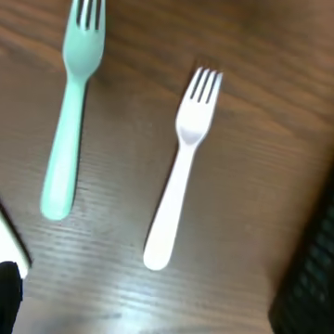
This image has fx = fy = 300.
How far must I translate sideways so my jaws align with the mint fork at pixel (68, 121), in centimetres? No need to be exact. 8cm to the left
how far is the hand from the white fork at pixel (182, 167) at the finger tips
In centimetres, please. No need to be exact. 14cm
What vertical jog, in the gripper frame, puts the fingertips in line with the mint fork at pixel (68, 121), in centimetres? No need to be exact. 1cm up
